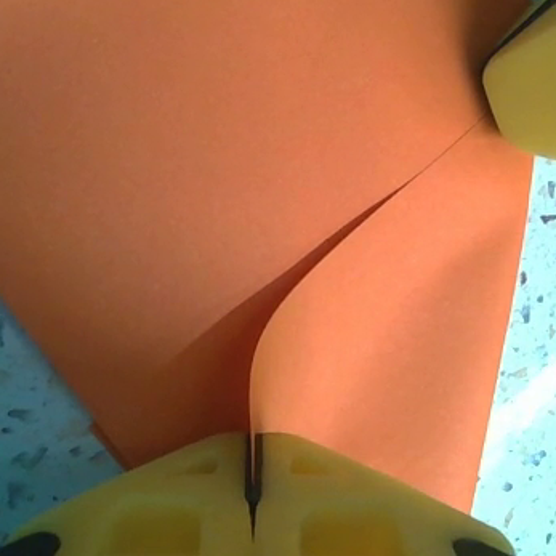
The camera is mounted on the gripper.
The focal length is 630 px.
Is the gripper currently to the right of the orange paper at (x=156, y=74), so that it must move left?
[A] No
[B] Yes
B

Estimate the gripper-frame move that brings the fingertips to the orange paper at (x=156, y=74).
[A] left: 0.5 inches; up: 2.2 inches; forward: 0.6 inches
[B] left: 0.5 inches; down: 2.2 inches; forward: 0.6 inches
A

